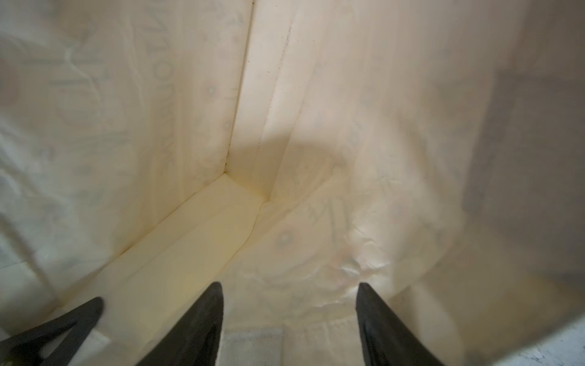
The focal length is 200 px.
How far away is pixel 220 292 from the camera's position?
0.304 feet

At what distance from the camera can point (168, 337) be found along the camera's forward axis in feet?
0.212

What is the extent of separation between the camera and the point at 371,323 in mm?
79

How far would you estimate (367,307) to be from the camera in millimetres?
82

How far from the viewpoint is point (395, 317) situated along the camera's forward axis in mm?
72

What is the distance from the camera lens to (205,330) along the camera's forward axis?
0.251 ft
